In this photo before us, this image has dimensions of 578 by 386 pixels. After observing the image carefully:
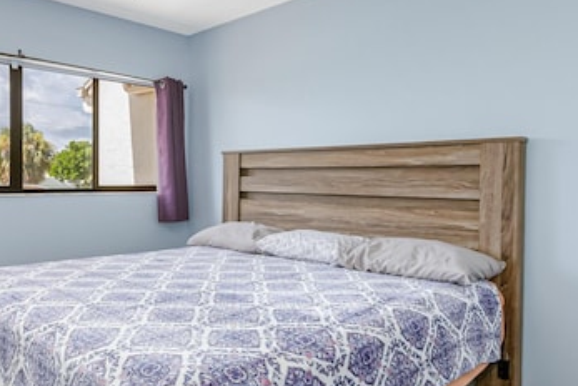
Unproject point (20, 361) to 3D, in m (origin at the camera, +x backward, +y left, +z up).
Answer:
(-1.68, 0.94, -0.60)

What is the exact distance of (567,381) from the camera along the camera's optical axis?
268cm

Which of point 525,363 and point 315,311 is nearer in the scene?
point 315,311

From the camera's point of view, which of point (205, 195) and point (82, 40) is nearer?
point (82, 40)

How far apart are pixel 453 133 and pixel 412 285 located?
103cm

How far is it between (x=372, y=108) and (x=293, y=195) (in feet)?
2.57

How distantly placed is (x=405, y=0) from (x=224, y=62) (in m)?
1.58

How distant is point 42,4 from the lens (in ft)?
11.1

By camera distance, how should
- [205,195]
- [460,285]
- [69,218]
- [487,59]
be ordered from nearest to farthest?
[460,285] < [487,59] < [69,218] < [205,195]

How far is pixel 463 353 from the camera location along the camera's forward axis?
228 centimetres

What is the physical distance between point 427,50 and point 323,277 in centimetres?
148

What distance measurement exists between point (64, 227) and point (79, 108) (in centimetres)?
92

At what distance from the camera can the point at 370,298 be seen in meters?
2.13

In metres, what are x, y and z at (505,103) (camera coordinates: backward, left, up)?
(-2.86, -1.09, 0.46)

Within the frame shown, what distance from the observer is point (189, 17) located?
4.02m

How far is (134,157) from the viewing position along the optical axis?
4.21 m

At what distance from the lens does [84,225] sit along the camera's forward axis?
3.67 meters

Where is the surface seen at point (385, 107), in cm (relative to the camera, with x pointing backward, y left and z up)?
(-330, -57, 53)

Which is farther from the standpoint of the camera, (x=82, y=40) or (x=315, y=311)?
(x=82, y=40)

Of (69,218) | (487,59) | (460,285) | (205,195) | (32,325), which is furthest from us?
(205,195)

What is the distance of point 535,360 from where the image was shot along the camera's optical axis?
9.07 feet

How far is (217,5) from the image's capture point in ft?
12.4

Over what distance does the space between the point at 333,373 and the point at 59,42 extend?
307cm
